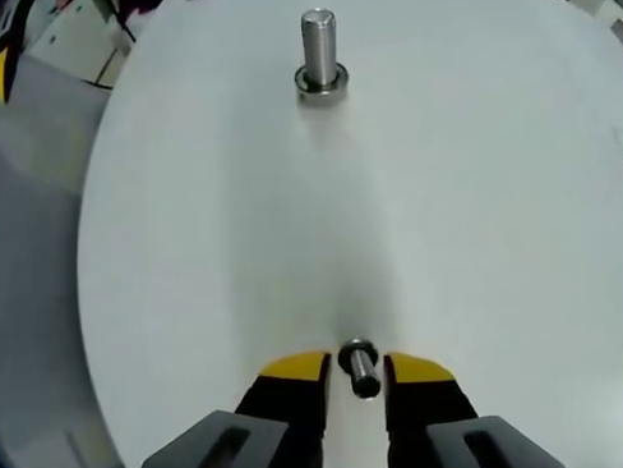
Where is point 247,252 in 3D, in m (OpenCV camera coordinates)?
(-0.037, 0.010, 0.152)

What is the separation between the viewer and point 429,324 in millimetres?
132

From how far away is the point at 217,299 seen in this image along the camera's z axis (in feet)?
0.484

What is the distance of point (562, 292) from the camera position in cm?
12.2

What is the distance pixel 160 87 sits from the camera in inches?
7.95

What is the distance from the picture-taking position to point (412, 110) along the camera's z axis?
0.165 m

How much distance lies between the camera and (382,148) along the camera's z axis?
15.9cm

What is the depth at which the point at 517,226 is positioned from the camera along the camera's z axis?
13.8cm

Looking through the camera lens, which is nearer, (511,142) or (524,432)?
(524,432)

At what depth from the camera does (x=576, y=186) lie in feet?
0.452

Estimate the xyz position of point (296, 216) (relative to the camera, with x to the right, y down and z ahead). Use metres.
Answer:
(-0.008, -0.010, 0.154)

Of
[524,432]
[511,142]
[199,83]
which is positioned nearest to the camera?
[524,432]

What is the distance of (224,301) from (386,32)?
25.2cm

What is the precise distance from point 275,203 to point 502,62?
0.251 meters

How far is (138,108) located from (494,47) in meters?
0.355

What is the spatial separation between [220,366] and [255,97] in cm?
18.1

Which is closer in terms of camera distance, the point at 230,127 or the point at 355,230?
the point at 355,230
